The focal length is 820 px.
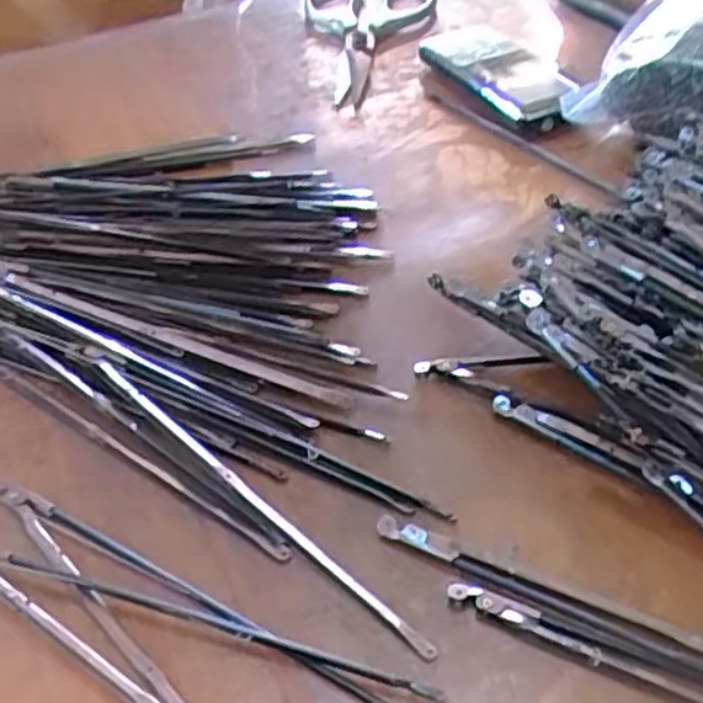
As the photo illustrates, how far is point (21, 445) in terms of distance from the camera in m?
0.315

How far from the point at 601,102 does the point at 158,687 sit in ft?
1.169

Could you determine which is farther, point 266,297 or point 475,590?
point 266,297

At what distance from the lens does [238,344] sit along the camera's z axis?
1.128 feet

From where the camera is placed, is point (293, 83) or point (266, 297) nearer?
point (266, 297)

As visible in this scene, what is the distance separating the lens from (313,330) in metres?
0.353

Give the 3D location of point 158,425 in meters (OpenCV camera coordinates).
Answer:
(-0.073, 0.028, 0.311)

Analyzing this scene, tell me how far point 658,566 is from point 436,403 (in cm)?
9.8

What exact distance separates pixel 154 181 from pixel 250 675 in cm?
27.5

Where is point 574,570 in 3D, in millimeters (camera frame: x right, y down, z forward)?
(71, 70, 263)

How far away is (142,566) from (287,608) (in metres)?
0.051

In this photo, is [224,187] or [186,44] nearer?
[224,187]

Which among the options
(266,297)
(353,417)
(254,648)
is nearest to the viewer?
(254,648)

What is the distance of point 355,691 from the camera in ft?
0.777

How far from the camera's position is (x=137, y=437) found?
0.310 m

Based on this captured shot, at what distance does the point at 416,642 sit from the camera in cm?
24.8

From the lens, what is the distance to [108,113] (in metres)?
0.679

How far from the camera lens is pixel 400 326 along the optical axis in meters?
0.354

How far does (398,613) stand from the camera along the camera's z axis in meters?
0.252

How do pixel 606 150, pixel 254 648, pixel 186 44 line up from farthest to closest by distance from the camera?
pixel 186 44
pixel 606 150
pixel 254 648

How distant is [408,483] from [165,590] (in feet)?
0.294

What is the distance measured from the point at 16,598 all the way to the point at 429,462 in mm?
143

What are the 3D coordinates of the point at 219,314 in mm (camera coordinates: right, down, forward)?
(-57, -16, 357)
